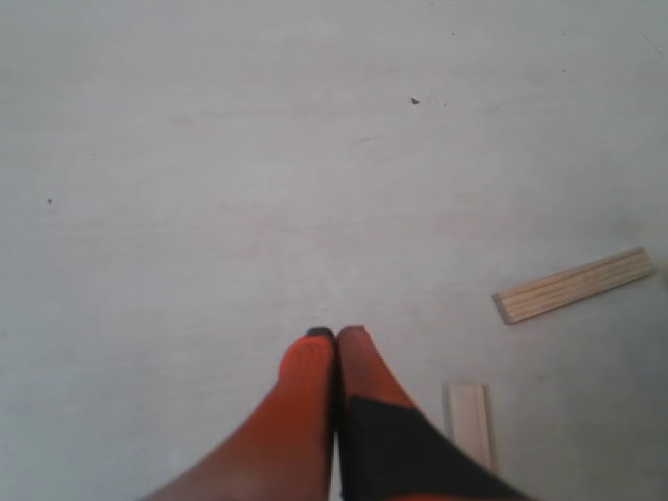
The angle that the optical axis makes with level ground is 64°.
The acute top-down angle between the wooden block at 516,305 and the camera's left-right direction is 20°.
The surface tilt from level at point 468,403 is 3°.
